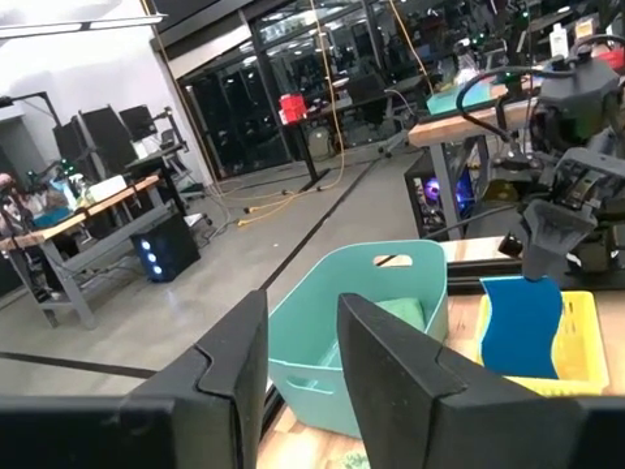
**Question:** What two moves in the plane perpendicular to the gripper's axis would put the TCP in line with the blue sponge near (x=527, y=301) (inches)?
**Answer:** right by 9.7, then down by 5.7

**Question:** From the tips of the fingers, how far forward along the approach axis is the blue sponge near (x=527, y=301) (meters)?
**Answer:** 0.274

